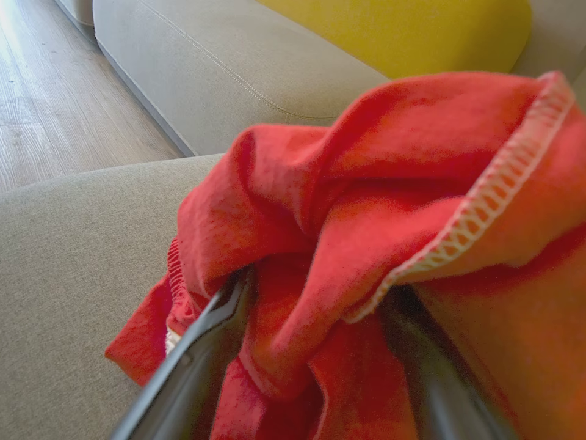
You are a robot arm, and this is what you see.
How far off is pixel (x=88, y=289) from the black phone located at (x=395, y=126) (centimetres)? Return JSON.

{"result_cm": null}

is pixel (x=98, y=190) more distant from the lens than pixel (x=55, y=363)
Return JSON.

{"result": true}

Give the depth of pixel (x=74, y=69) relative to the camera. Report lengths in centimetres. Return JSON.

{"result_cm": 105.0}

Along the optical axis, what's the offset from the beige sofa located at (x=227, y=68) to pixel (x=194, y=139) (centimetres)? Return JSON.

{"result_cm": 13.0}

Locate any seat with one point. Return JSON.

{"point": [43, 274]}

